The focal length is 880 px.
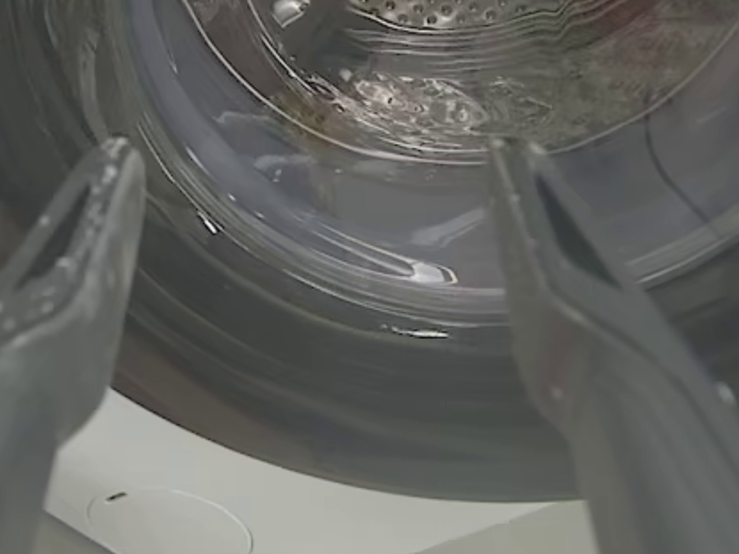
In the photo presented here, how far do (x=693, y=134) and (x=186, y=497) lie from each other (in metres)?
0.40

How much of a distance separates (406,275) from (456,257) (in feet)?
0.09

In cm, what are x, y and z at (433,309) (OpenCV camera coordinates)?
(3.2, 1.5, 44.7)

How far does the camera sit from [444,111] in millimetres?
442

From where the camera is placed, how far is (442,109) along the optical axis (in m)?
0.44

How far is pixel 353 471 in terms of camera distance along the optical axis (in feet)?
1.55

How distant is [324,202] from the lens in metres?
0.45

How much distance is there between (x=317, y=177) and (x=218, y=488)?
0.841ft

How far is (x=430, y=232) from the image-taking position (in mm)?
456

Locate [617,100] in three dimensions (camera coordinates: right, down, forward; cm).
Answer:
(12.1, -8.5, 42.1)

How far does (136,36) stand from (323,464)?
9.33 inches

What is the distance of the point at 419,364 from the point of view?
17.68 inches

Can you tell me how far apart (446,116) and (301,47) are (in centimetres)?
8.2

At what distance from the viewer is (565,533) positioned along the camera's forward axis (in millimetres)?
1241

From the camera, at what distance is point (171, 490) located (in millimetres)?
609

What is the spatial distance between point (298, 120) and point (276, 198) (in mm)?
41

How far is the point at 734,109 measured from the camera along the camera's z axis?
38.8 centimetres

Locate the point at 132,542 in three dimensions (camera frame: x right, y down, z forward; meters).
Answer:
(-0.170, 0.187, 0.662)
